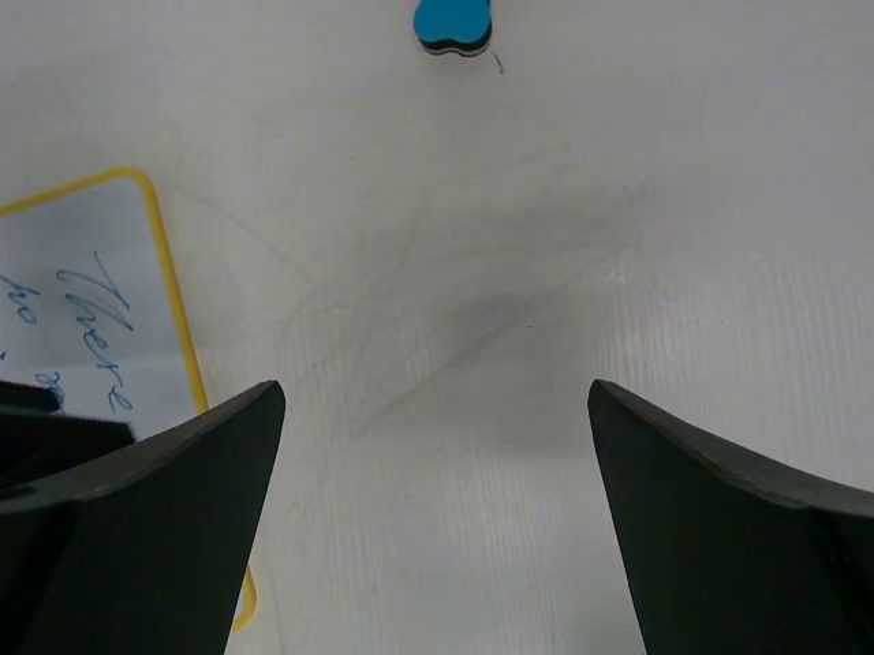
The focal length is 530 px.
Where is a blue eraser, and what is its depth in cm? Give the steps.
Location: (451, 26)
Edge pixels: (414, 27), (490, 27)
Apparent span = 490 - 414 = 76 px
Physical span ≈ 4.0 cm
Depth = focal length * physical span / apparent span = 530 * 4.0 / 76 = 27.9 cm
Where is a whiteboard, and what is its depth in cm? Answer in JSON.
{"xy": [89, 333], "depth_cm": 33.7}
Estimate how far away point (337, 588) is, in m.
0.318
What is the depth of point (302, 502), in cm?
31.9
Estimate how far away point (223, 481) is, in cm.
11.3
